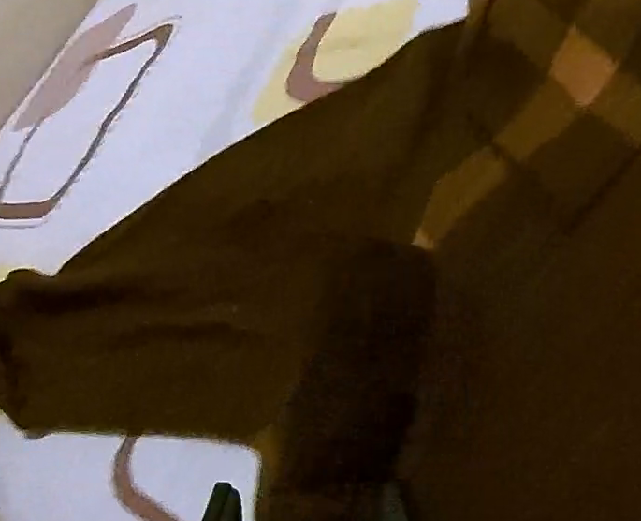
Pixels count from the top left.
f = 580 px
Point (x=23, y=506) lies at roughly 9.4 in from the camera.
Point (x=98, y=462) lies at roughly 8.5 in from the camera.
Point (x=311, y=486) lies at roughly 5.2 in from the camera.
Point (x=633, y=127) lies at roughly 5.5 in from the camera.
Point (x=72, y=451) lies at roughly 9.1 in from the camera.
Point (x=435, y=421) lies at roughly 5.2 in from the camera.
